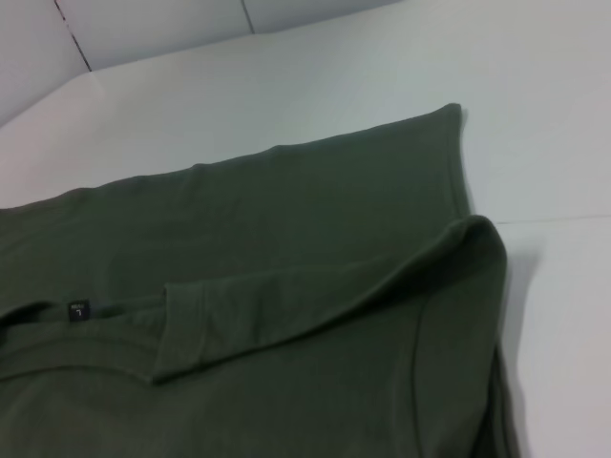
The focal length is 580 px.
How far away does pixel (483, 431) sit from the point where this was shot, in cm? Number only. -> 24.6
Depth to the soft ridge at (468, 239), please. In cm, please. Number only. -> 34.8
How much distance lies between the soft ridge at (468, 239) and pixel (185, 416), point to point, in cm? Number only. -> 19.0
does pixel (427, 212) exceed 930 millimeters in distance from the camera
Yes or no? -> No.
